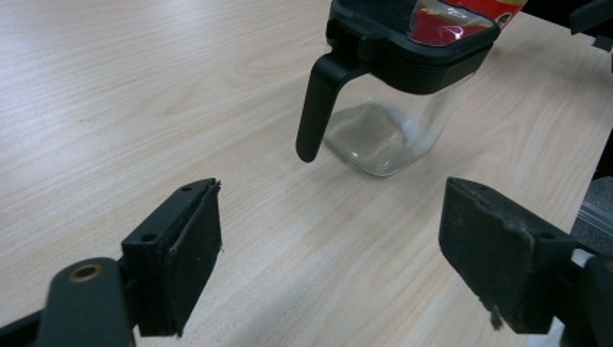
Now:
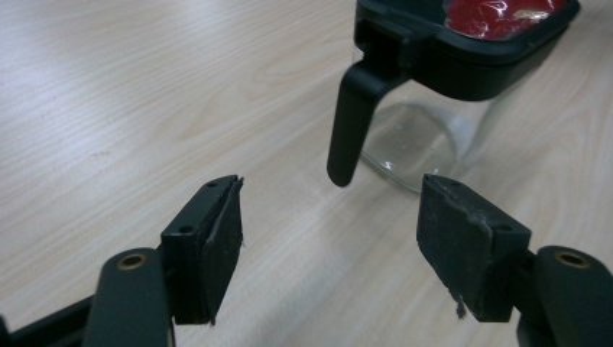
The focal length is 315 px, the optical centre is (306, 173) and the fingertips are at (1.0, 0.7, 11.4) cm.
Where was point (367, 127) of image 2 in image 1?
[331, 109]
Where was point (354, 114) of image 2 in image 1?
[321, 97]
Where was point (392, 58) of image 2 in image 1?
[353, 52]
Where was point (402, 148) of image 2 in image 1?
[363, 139]
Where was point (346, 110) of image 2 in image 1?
[314, 93]
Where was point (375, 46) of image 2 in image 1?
[341, 42]
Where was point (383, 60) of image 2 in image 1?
[347, 53]
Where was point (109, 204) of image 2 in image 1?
[93, 164]
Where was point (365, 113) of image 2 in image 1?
[329, 95]
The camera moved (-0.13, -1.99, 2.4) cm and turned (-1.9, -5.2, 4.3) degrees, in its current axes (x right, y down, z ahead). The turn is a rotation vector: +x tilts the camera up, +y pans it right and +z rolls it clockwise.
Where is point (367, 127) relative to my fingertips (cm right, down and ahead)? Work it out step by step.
Same point in image 1: (331, 109)
Lens distortion: small
Corrected for the turn = (331, 109) rotated by (1.9, 5.2, -4.3) degrees = (355, 94)
Parallax in y = 94 − 127 = -33 px
Pixels from centre = 94 − 173 = -79 px
Depth = (focal length × move down − pixels from centre × move ahead) ÷ parallax = (315 × (-1.99) − (-79) × 2.4) ÷ (-33) = (-626.85 − (-189.6)) ÷ (-33) = -437.25 ÷ (-33) = 13.2 cm
Right of the camera = (x − centre x) × depth ÷ focal length = (367 − 306) × 13.2 ÷ 315 = 2.6 cm
Down from the camera = (y − centre y) × depth ÷ focal length = (127 − 173) × 13.2 ÷ 315 = -1.9 cm
Offset = (right, down, depth) − fingertips = (2.6, -1.9, 13.2) − (1.0, 0.7, 11.4) = (1.6, -2.6, 1.8) cm
Between the fingers? no
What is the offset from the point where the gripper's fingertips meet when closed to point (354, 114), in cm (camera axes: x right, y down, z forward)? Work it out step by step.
Same point in image 1: (321, 97)
Lens distortion: small
Corrected for the turn = (321, 97) rotated by (1.9, 5.2, -4.3) degrees = (344, 83)
Parallax in y = 83 − 114 = -31 px
Pixels from centre = 83 − 173 = -90 px
Depth = (focal length × move down − pixels from centre × move ahead) ÷ parallax = (315 × (-1.99) − (-90) × 2.4) ÷ (-31) = (-626.85 − (-216)) ÷ (-31) = -410.85 ÷ (-31) = 13.3 cm
Right of the camera = (x − centre x) × depth ÷ focal length = (354 − 306) × 13.3 ÷ 315 = 2.0 cm
Down from the camera = (y − centre y) × depth ÷ focal length = (114 − 173) × 13.3 ÷ 315 = -2.5 cm
Offset = (right, down, depth) − fingertips = (2.0, -2.5, 13.3) − (1.0, 0.7, 11.4) = (1.0, -3.2, 1.9) cm
Between the fingers? no
